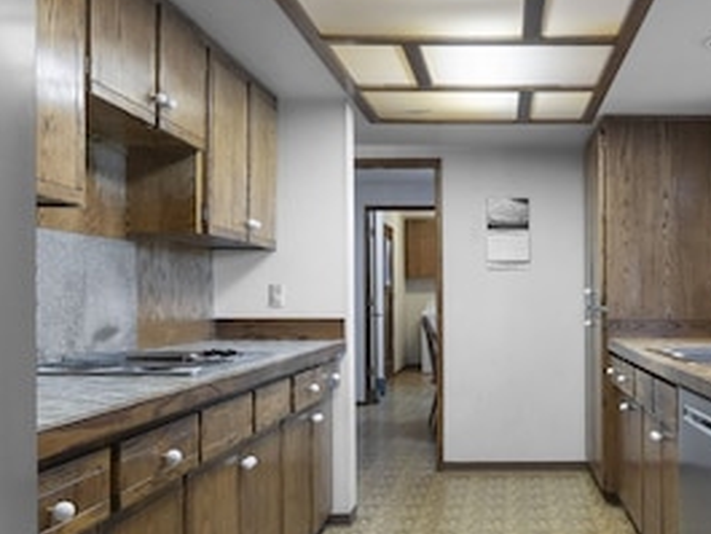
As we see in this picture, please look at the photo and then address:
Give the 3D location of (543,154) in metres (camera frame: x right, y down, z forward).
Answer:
(1.24, -0.72, 5.22)

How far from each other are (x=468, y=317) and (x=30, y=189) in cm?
433

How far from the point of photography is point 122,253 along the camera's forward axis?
3.22 meters

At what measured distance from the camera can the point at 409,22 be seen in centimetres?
296

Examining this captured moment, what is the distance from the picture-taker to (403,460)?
5.52 metres

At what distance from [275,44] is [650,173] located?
217cm

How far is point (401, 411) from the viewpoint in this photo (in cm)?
786

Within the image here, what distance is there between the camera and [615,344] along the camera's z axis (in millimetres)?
3903

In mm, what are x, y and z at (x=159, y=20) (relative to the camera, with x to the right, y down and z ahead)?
(-614, -792, 2776)

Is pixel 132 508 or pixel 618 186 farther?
pixel 618 186

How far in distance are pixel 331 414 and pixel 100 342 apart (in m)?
1.32

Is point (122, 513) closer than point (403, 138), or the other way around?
point (122, 513)

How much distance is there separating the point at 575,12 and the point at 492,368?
2864 mm

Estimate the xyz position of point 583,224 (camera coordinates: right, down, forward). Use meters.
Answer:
(1.49, -0.27, 5.15)

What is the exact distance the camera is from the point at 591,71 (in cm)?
349

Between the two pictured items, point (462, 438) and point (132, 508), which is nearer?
point (132, 508)

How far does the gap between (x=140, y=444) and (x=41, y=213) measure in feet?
3.44

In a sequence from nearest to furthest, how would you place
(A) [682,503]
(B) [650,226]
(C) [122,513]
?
(C) [122,513] → (A) [682,503] → (B) [650,226]

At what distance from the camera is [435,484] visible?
4799 millimetres

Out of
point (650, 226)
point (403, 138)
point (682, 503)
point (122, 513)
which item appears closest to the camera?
point (122, 513)

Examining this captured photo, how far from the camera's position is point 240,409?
8.12ft

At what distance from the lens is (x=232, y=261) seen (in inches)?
162

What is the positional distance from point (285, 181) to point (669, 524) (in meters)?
2.45
